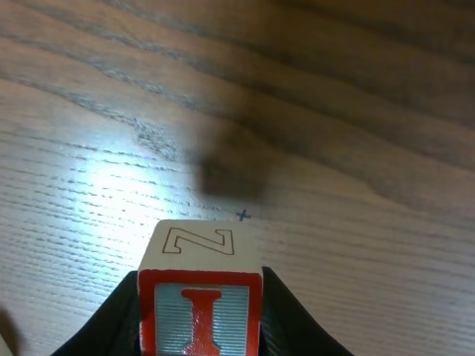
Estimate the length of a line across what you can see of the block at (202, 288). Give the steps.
True size ≈ 2.9 cm
Edges: (139, 288), (261, 288)
Size in pixels = 261 - 139 = 122 px
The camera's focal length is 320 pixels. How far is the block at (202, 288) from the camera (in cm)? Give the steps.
Distance from the camera = focal length × true size / size in pixels = 320 × 2.9 / 122 = 7.6 cm
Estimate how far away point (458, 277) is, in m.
0.14
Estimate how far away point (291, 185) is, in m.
0.13
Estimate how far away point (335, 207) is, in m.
0.13
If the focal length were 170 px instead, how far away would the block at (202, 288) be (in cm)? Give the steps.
Distance from the camera = focal length × true size / size in pixels = 170 × 2.9 / 122 = 4.0 cm
